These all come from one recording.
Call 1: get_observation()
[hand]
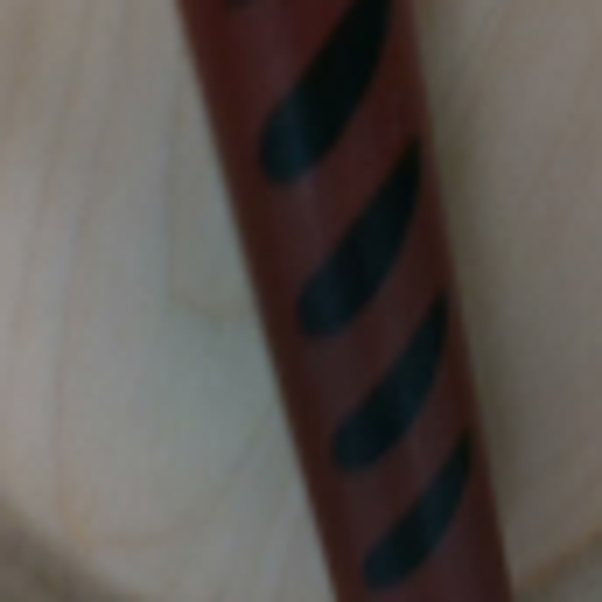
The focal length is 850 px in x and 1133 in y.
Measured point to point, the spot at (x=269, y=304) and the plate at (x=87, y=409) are 2.9 cm apart.
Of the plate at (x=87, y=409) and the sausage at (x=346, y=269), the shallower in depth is the sausage.
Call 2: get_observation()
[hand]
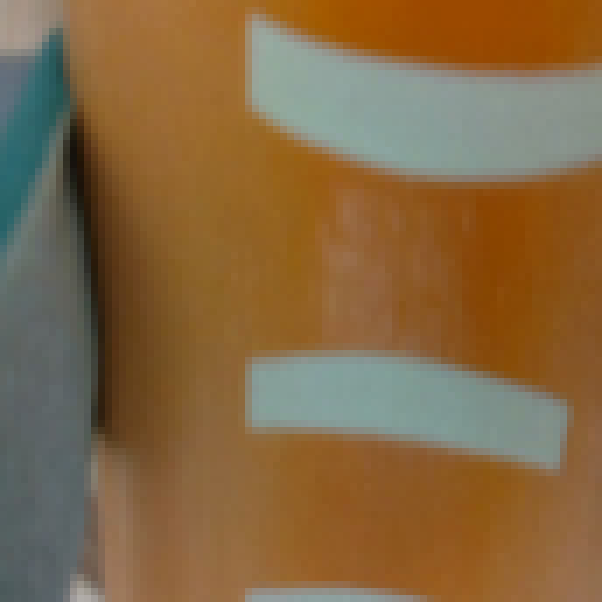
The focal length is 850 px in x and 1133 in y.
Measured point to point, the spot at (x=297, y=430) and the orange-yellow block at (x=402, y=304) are 1.2 cm apart.
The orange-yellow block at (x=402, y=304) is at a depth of 6.2 cm.
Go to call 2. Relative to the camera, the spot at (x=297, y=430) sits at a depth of 6.7 cm.
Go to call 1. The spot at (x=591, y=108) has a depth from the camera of 8.1 cm.
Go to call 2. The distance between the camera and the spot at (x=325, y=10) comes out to 5.5 cm.
